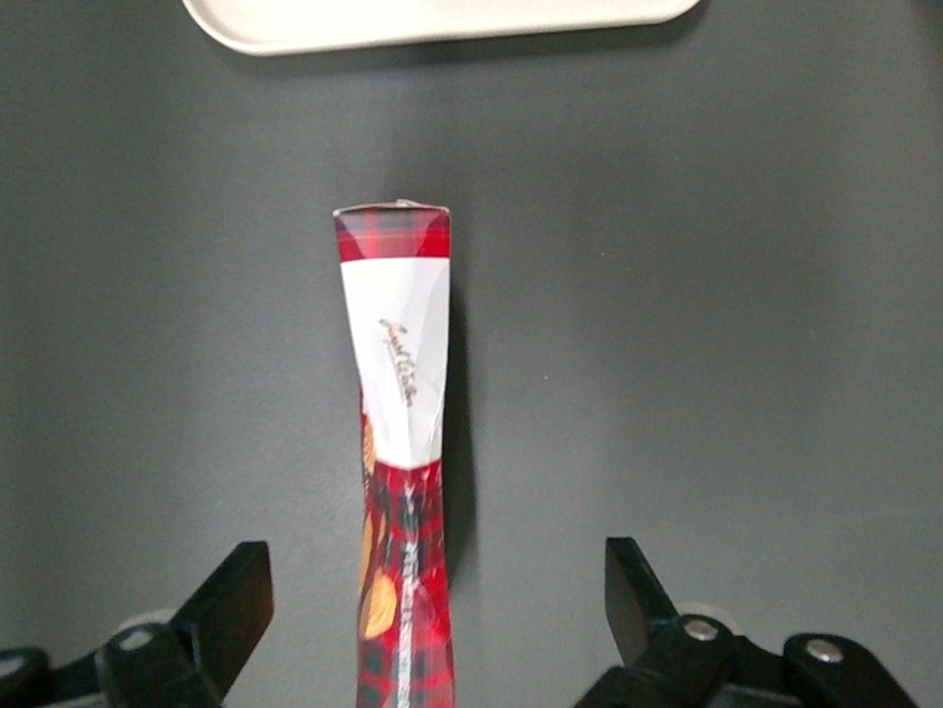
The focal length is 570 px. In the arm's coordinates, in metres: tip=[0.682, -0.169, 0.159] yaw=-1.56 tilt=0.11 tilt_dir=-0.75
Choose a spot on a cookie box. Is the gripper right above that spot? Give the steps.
Cookie box: at (398, 486)
Where the gripper would land: (432, 499)
Gap right in the picture ≈ -0.012 m
Gap up in the picture ≈ 0.005 m
Picture right, in the arm's axes = (cos(yaw), sin(yaw)) = (cos(-1.56), sin(-1.56)) = (0.011, -1.000)
Picture up, in the arm's axes = (-sin(yaw), cos(yaw)) = (1.000, 0.011)
Move = gap right × picture right + gap up × picture up = -0.012 × (0.011, -1.000) + 0.005 × (1.000, 0.011) = (0.005, 0.012) m
Target = tip + move = (0.682, -0.169) + (0.005, 0.012) = (0.687, -0.157) m
Distance to move = √(0.005² + 0.012²) = 0.013 m
Lined up (within 0.02 m)? 0.013 < 0.02, so yes
